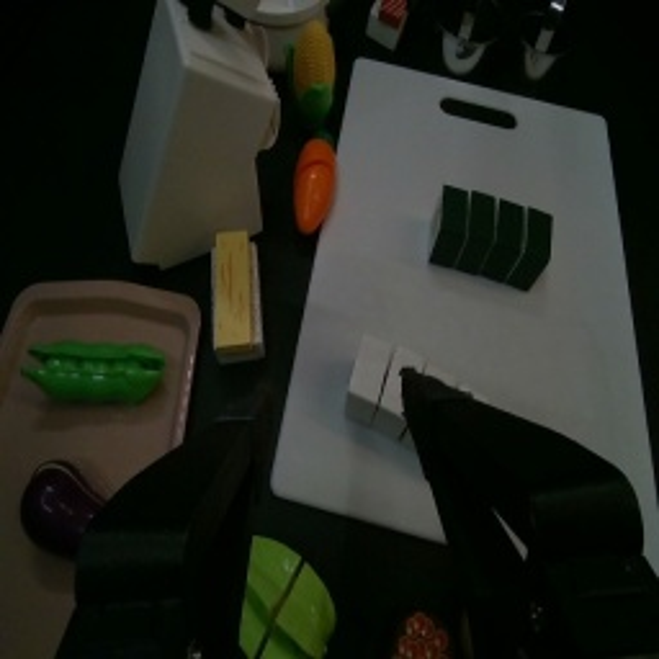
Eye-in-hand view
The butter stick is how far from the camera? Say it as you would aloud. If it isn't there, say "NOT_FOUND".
thirty-one centimetres
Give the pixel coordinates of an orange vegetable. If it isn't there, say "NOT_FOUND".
<312, 186>
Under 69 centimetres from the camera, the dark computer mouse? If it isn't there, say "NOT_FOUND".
NOT_FOUND
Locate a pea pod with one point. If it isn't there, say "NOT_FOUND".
<99, 369>
